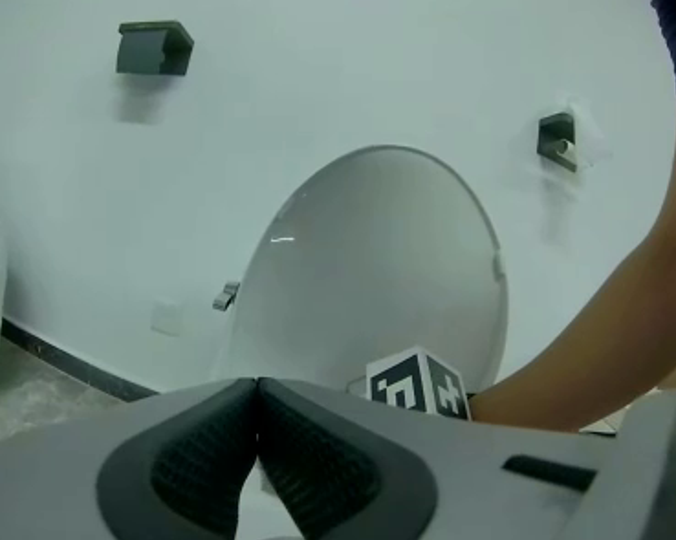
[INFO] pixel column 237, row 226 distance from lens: 66.9 centimetres
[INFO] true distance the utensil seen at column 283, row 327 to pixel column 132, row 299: Not found
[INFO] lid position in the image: column 376, row 257
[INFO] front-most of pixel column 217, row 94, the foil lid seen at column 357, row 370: No foil lid visible
